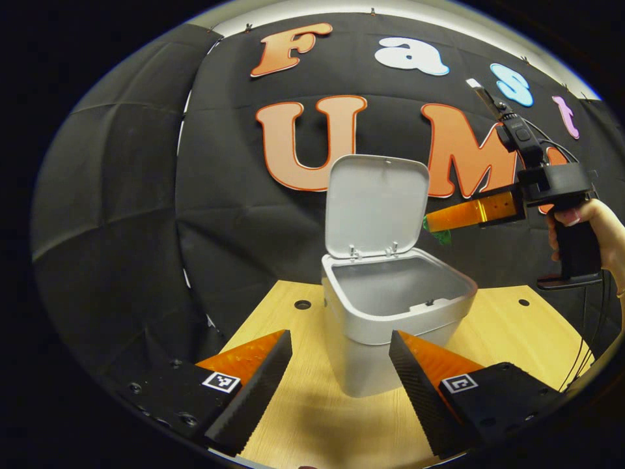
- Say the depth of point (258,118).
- 21.2 inches or so.
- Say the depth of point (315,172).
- 22.4 inches or so.
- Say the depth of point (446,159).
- 17.6 inches or so.
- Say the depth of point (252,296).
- 32.6 inches or so.
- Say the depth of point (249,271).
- 31.2 inches or so.
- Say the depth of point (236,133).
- 22.4 inches or so.
